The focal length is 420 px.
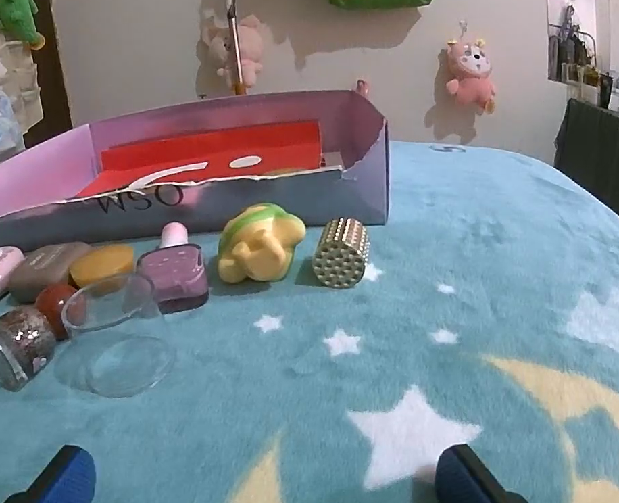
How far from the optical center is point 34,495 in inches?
2.63

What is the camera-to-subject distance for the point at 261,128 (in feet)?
1.44

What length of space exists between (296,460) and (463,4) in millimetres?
1482

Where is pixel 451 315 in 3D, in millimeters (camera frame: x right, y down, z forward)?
(64, 26, 177)

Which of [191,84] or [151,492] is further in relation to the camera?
[191,84]

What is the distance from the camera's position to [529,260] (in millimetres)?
221

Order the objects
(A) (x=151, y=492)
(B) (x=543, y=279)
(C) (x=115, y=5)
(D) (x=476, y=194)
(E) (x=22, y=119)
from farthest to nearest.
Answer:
(C) (x=115, y=5) > (E) (x=22, y=119) > (D) (x=476, y=194) > (B) (x=543, y=279) > (A) (x=151, y=492)

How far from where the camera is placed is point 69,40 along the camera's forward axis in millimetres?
1220

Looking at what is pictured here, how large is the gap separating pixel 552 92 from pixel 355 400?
5.142 ft

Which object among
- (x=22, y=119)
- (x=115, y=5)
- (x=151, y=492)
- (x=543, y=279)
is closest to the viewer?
(x=151, y=492)

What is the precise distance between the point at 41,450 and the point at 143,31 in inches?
58.19

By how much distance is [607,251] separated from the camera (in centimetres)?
23.5

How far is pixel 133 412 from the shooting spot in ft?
0.43

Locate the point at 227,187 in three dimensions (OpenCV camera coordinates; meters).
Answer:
(-0.048, -0.039, 0.242)

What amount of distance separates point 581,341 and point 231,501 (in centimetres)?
15.8

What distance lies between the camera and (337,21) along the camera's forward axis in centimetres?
121.3

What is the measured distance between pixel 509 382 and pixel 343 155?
332 mm

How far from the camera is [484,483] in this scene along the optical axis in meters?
0.08

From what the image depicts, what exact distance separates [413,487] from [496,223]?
0.21 m

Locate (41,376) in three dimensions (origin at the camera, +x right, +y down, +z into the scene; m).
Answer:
(-0.117, 0.051, 0.148)

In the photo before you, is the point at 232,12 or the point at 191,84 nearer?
the point at 232,12

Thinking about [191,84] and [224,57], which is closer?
[224,57]

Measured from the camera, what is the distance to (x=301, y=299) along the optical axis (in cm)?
19.3
